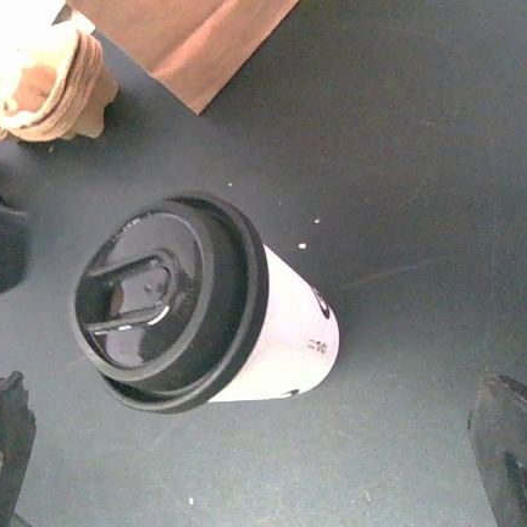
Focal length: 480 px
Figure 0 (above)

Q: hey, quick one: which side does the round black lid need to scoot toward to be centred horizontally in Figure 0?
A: right
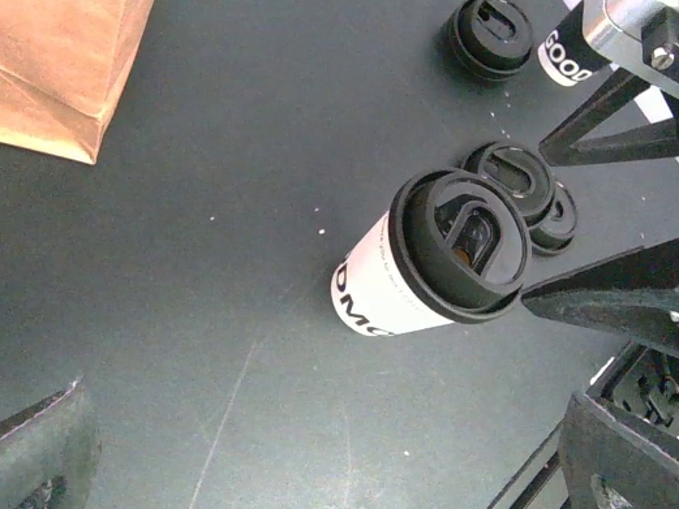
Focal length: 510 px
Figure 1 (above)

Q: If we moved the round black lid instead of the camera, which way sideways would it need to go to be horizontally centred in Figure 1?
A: left
